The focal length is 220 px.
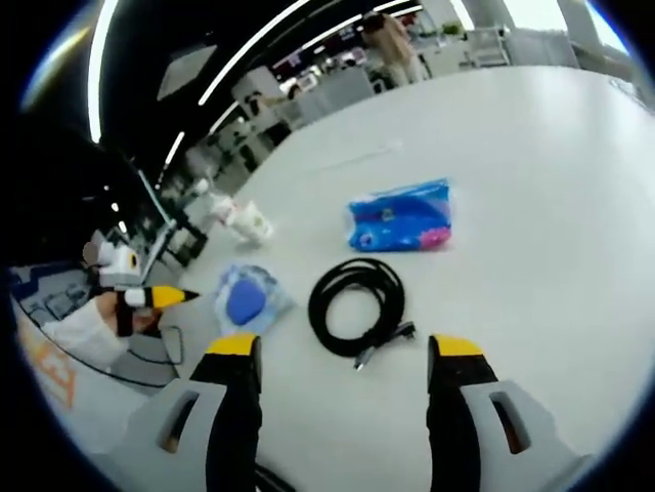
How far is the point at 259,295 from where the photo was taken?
30.7 centimetres

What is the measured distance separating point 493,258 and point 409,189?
0.505 ft

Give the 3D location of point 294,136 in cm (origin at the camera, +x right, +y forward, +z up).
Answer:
(-23.3, 102.5, 53.6)

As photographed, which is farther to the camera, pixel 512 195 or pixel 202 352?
pixel 202 352

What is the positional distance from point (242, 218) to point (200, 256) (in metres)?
0.414

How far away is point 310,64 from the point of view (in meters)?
2.651

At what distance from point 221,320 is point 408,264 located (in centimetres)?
32.0

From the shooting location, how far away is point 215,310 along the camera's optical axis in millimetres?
355

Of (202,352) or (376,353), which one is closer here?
(376,353)

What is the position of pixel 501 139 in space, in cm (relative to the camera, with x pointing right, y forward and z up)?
(26.8, 25.3, 16.4)

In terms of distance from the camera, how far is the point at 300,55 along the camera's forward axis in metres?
2.531

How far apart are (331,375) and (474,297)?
15.3 centimetres

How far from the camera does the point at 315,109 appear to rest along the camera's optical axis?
1.060 m

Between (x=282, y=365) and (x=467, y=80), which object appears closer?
(x=282, y=365)

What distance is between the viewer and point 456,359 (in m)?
0.068

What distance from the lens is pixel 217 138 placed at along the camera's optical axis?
12.864 ft

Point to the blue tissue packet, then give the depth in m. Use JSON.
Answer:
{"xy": [400, 217], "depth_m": 0.257}

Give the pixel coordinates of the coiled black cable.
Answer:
(358, 305)

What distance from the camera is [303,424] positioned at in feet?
0.506
